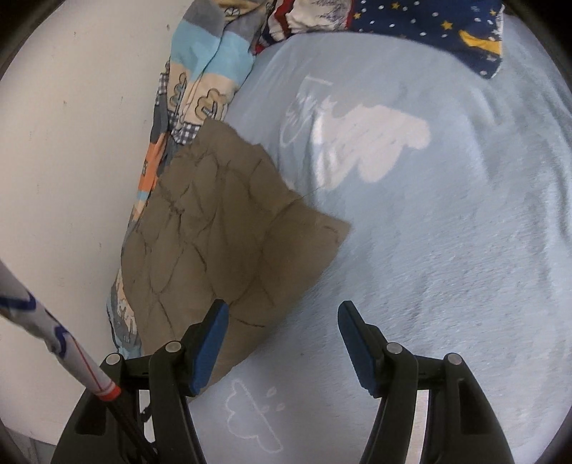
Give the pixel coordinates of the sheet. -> x=447, y=232
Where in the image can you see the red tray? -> Not in view
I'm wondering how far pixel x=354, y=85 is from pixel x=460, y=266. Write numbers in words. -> Twenty-three centimetres
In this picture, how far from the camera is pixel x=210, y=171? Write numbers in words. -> Twenty-four centimetres
